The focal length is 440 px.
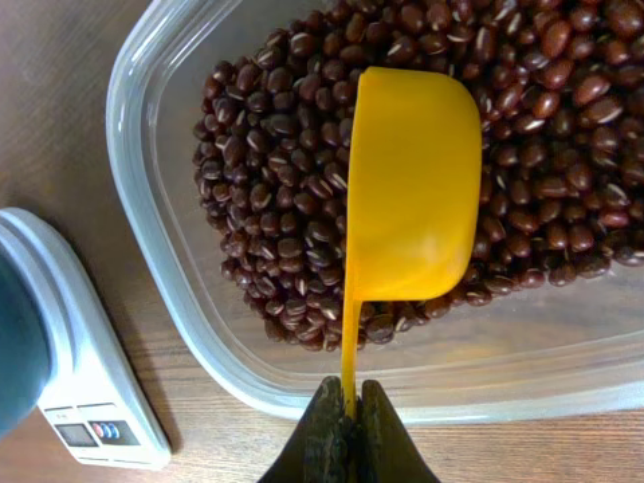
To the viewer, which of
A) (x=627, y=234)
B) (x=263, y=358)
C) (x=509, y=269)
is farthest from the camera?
(x=263, y=358)

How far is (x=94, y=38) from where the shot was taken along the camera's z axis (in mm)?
252

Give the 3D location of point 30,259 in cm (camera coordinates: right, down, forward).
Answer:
(-19.4, 1.2, 30.6)

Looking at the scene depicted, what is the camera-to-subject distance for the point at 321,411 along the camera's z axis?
3.00 inches

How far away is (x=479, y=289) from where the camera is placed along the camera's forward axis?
0.120 metres

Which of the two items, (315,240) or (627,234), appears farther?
(315,240)

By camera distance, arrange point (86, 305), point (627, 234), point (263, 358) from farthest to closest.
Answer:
point (86, 305) > point (263, 358) > point (627, 234)

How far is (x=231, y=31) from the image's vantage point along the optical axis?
117mm

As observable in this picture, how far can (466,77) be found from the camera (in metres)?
0.107

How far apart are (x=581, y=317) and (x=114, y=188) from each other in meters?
0.265

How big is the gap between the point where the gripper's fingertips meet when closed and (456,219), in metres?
0.047

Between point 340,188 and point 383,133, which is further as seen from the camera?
point 340,188

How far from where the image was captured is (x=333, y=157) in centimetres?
12.3

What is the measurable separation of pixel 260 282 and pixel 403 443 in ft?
0.286

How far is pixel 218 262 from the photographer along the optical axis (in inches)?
5.92

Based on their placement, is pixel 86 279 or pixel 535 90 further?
pixel 86 279

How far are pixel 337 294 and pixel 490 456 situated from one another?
107 mm

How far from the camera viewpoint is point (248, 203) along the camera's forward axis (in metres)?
0.138

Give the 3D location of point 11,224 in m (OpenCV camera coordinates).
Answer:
(-0.216, -0.012, 0.320)

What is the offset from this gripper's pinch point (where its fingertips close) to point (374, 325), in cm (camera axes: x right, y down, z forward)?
(0.8, -1.0, 3.4)

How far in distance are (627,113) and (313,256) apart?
0.087 metres

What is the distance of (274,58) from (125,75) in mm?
41

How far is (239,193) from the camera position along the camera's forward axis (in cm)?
13.8

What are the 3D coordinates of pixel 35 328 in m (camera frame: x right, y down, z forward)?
(-0.186, 0.057, 0.299)

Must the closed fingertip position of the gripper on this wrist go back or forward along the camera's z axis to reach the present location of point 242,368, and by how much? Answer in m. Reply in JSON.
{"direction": "forward", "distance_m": 0.043}

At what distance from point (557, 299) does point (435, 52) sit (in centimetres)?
9.3

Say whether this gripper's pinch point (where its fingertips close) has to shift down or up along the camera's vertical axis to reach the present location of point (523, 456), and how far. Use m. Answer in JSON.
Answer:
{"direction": "down", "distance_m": 0.052}
